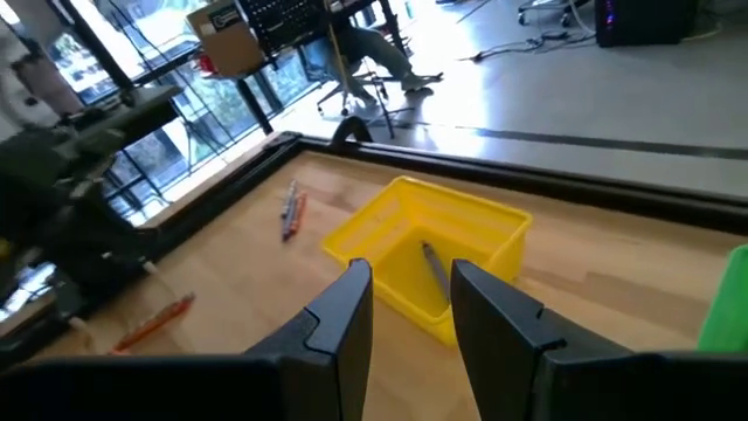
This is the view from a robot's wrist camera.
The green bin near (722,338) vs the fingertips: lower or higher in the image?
The green bin near (722,338) is lower in the image.
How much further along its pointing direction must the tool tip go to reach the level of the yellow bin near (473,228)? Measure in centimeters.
About 21.2 cm.
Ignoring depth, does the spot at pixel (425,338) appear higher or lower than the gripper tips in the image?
In the image, the spot at pixel (425,338) appears lower than the gripper tips.
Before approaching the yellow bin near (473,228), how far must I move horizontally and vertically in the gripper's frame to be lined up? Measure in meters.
Shift 0.071 m right and 0.077 m down.
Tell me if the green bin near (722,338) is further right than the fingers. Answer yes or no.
yes
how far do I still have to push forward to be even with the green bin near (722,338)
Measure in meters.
0.053 m in the pointing direction.
